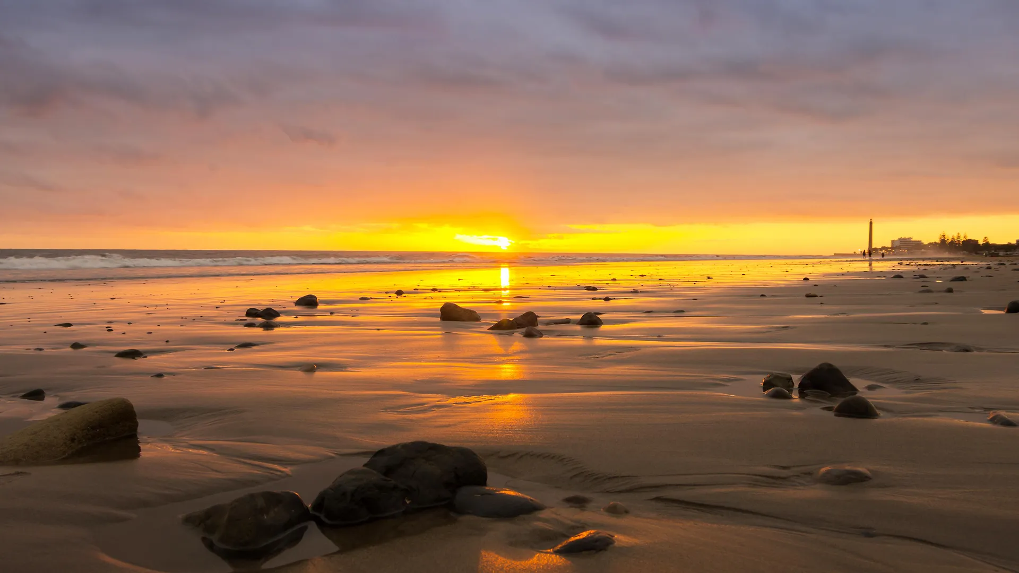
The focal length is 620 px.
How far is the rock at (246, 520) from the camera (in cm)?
190.4
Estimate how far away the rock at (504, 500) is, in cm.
209.0
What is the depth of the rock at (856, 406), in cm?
302.7
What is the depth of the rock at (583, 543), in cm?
177.8
